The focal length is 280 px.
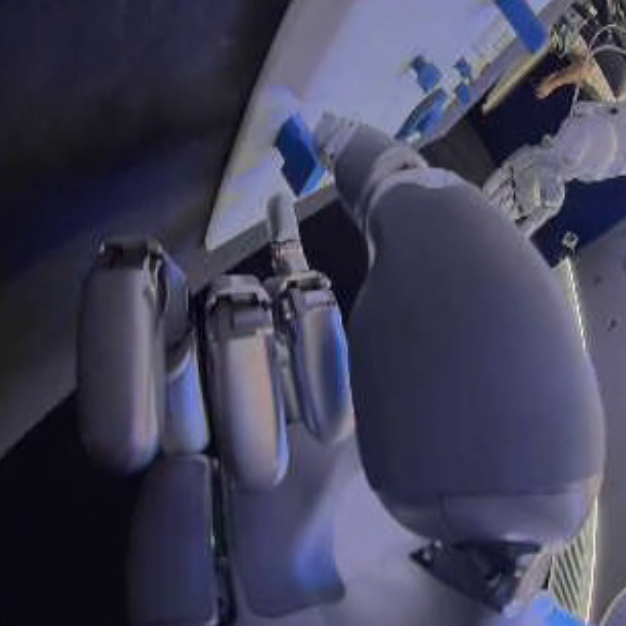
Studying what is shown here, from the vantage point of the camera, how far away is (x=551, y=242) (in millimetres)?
2090

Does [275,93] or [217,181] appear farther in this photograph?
[217,181]

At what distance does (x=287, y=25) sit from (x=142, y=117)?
1.89 inches

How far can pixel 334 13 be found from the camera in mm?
57

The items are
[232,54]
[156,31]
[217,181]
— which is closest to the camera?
[156,31]

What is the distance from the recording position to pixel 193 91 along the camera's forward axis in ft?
0.23

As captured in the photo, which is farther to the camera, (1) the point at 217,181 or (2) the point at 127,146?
(1) the point at 217,181

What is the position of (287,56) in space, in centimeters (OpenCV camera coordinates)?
(-1.0, -6.3, 7.1)

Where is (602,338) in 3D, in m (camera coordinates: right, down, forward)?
(2.029, 0.268, 1.287)

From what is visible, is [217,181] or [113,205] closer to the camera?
[113,205]

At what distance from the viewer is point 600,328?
1.34 m

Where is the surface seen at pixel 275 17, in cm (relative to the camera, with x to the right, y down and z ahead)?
(-1.4, -6.9, 6.3)

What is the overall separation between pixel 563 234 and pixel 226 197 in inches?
126.53

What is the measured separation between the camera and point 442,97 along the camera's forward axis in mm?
223

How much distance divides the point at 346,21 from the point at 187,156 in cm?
7.0

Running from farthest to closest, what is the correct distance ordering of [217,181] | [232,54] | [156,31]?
[217,181] > [232,54] > [156,31]

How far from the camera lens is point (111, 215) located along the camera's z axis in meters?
0.09

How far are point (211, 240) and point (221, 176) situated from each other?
0.140ft

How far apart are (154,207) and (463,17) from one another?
6.69 inches

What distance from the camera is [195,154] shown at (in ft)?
0.32

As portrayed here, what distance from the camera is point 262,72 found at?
7.8 cm

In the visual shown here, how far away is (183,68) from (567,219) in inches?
126.68

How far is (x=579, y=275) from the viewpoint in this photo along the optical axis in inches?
71.43
